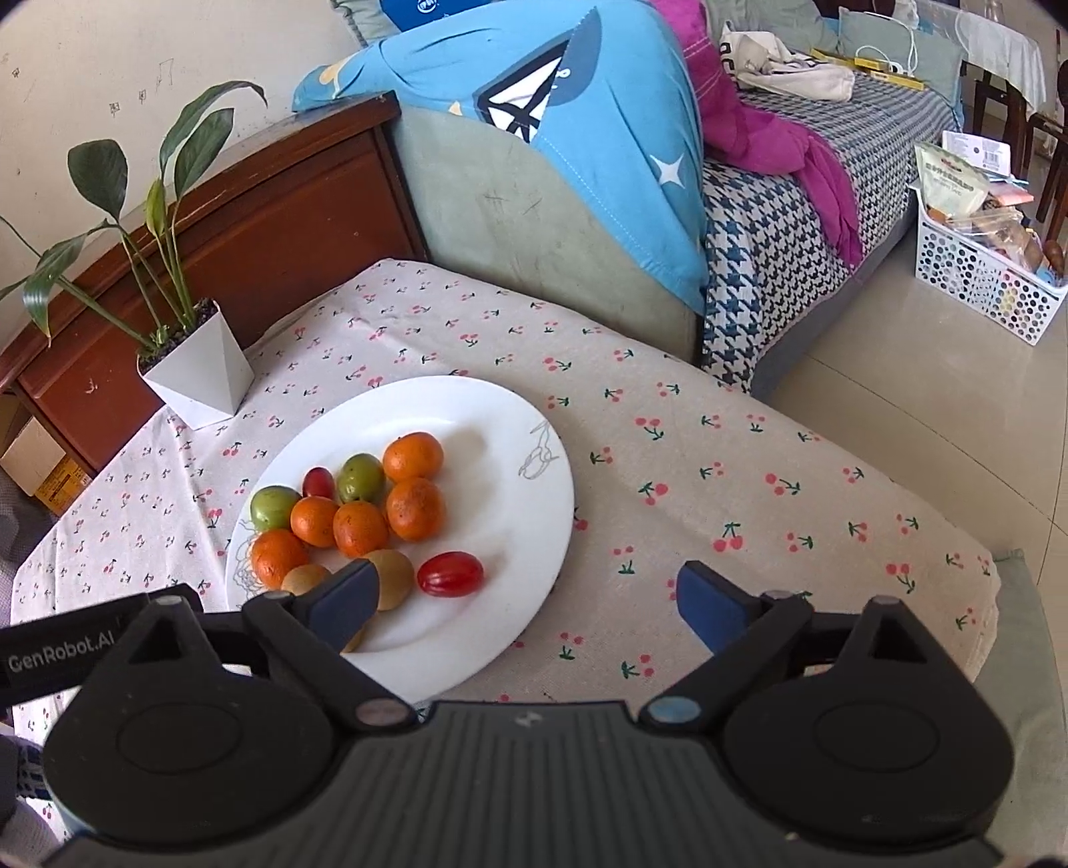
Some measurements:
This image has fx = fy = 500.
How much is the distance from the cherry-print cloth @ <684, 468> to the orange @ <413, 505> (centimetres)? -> 13.5cm
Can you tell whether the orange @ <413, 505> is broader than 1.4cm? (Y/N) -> Y
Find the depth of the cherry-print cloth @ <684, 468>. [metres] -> 0.244m
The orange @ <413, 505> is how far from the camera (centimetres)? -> 22.9cm
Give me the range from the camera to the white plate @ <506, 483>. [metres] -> 0.253m
